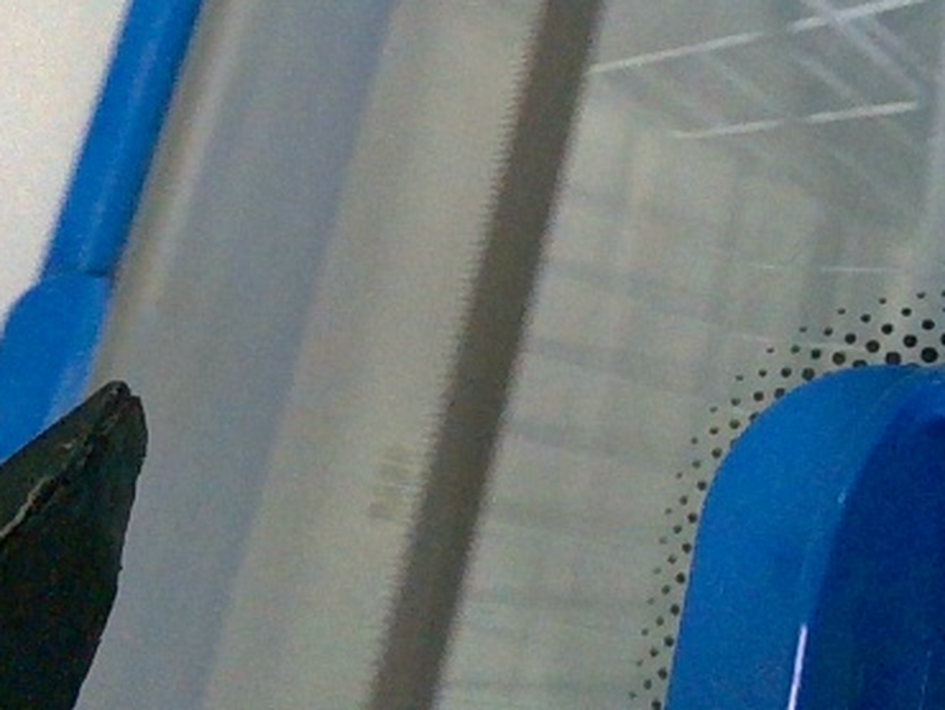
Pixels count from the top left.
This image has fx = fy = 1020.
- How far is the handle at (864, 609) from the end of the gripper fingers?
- approx. 33 mm
